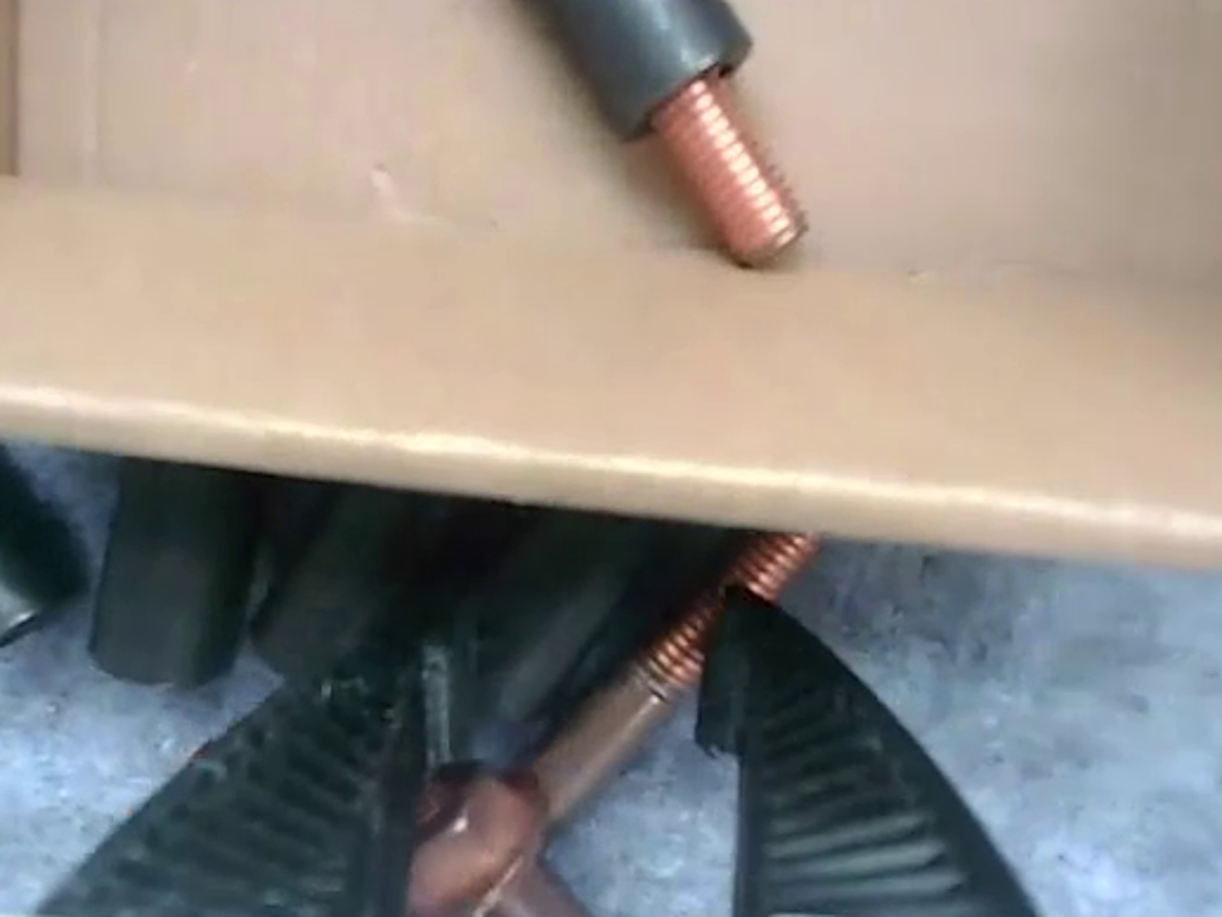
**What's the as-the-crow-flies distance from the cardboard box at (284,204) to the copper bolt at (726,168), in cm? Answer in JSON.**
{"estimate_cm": 5.5}

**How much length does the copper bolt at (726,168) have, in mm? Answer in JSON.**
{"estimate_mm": 20}

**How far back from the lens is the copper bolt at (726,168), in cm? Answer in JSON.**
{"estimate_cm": 11.4}

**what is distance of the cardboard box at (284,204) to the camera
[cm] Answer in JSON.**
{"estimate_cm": 13.2}

